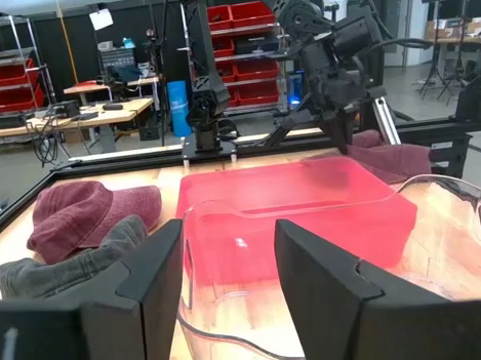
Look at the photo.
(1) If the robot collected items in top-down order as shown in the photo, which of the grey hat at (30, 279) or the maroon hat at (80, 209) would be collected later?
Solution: the grey hat
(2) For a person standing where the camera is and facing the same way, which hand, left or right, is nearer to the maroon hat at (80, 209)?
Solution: left
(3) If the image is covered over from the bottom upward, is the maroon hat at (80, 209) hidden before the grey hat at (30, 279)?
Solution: no
